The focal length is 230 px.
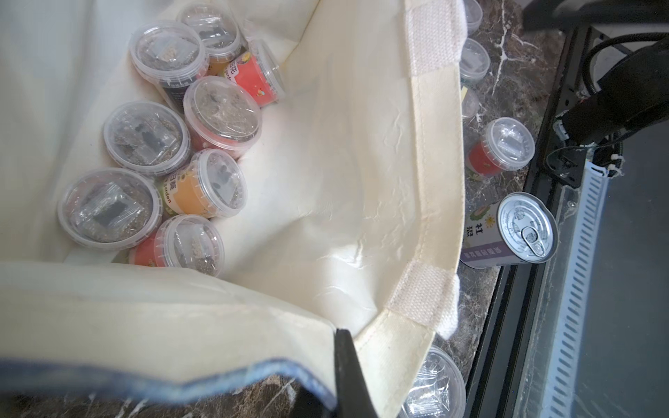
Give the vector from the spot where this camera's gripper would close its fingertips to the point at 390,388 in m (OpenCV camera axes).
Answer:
(0.028, 0.032, 0.018)

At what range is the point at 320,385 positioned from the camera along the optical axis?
2.56 inches

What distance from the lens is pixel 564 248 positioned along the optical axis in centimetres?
35.0

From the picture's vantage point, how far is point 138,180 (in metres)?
0.212

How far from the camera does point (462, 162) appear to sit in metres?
0.149

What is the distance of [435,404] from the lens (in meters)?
0.214

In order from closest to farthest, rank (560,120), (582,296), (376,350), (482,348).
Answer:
(376,350)
(482,348)
(582,296)
(560,120)

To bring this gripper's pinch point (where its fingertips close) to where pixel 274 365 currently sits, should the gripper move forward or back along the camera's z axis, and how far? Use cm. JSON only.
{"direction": "back", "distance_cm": 2.4}

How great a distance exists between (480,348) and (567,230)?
23.2cm

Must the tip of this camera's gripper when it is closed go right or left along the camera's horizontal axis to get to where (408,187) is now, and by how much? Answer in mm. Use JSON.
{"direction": "right", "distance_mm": 53}

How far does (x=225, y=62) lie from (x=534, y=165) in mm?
489

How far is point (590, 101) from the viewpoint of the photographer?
0.364 metres

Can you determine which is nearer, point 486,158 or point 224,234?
point 224,234

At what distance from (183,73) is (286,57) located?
115mm

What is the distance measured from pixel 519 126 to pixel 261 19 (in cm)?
35.3

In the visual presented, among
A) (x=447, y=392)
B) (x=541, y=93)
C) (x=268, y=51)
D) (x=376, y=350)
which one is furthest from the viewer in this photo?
(x=541, y=93)

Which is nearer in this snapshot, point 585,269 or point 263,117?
point 263,117

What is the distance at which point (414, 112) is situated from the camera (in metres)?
0.152

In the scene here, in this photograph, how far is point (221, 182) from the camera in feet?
0.778

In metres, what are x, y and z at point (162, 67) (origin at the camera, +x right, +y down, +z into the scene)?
(-0.172, -0.134, 0.237)

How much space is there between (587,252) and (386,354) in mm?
428

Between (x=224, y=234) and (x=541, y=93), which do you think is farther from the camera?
(x=541, y=93)

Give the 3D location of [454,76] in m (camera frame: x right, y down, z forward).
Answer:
(0.075, -0.075, 0.142)

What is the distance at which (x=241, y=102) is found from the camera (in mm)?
261

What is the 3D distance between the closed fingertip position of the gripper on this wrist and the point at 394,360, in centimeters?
4.9

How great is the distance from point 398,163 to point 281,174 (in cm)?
16.3

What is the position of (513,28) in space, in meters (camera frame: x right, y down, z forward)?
(0.374, -0.347, 0.480)
